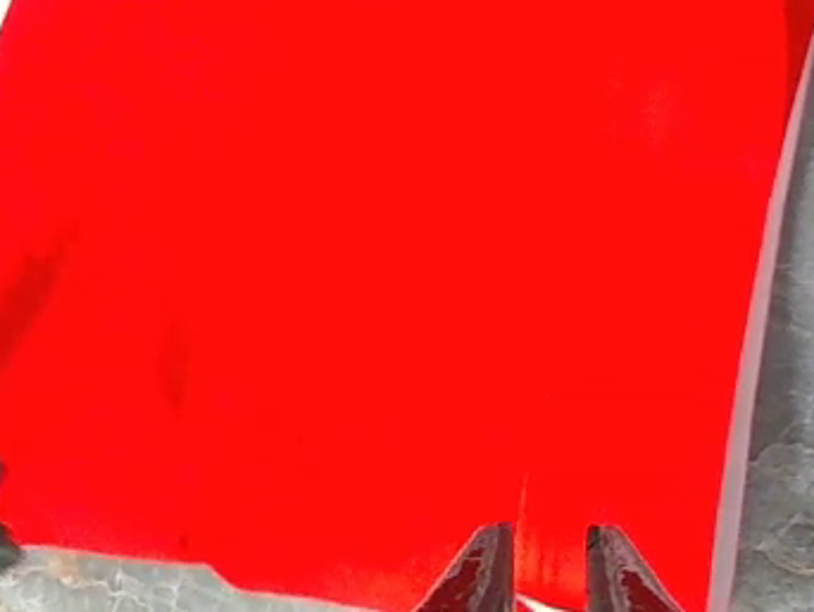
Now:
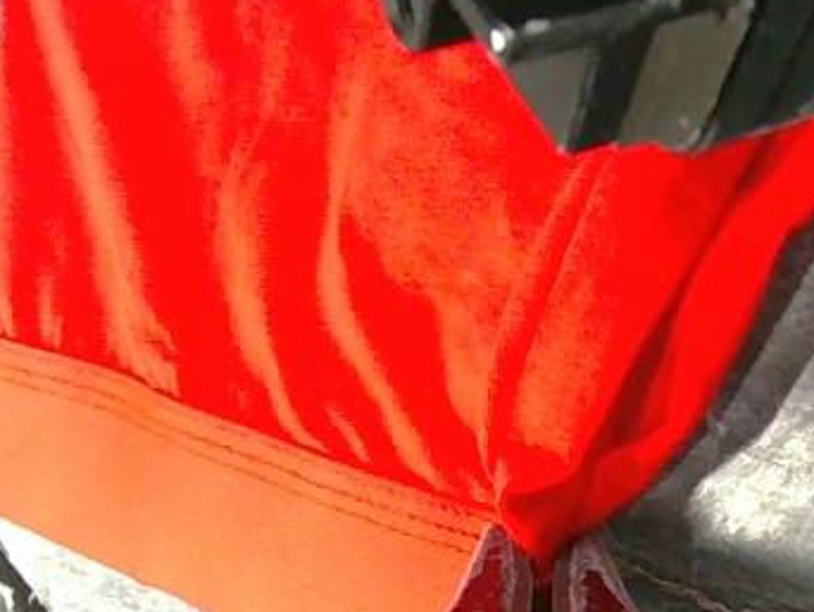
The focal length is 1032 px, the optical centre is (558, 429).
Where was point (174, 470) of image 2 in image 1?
out of view
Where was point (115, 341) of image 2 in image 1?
out of view
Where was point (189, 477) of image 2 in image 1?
out of view
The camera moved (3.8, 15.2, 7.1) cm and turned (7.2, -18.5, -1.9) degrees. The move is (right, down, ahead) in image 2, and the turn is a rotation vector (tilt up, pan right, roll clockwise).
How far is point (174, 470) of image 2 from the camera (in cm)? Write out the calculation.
In image 1: out of view, so can't triangulate
Depth ≈ 20.0 cm
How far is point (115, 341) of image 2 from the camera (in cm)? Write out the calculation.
In image 1: out of view, so can't triangulate
Depth ≈ 20.7 cm
